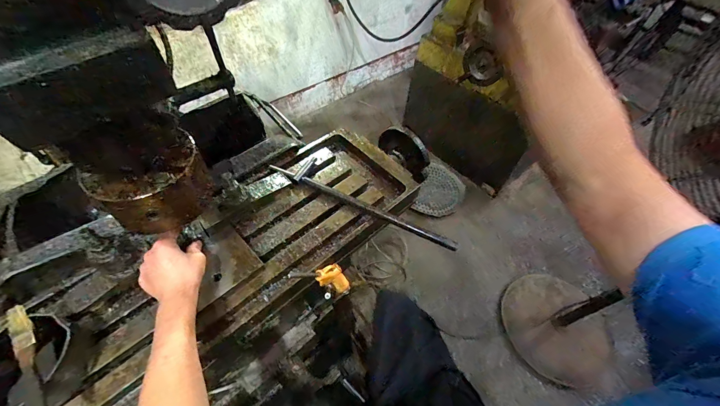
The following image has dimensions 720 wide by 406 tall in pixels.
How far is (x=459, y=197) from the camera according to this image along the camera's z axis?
1.792 m

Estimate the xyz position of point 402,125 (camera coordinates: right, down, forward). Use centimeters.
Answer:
(27.8, -51.1, 207.0)

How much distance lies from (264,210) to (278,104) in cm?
145.3

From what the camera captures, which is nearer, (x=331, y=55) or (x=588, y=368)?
(x=588, y=368)

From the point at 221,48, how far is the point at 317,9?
0.563 metres

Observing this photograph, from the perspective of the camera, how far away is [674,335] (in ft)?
0.875

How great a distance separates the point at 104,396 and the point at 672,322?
623 millimetres

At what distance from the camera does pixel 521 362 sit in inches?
50.54

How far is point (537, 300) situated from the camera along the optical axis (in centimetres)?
143.8

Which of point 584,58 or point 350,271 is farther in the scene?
point 350,271

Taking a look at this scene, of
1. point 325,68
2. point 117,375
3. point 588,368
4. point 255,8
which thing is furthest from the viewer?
point 325,68

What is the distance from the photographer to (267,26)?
61.03 inches

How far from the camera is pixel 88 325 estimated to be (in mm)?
430

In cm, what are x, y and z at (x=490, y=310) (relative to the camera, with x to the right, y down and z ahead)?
(61.4, 50.3, 147.3)

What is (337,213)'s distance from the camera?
0.584 metres

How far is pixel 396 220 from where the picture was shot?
1.836 feet

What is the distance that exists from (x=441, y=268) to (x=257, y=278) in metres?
1.146

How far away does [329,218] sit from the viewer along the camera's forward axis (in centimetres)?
57.6

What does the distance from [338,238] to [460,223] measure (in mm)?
1234

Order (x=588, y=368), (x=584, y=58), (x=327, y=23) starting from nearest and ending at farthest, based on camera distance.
(x=584, y=58), (x=588, y=368), (x=327, y=23)

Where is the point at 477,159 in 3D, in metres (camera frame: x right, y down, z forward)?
(0.645, -0.235, 1.713)

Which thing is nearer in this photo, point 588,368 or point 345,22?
point 588,368

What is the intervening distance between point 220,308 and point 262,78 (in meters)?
1.487
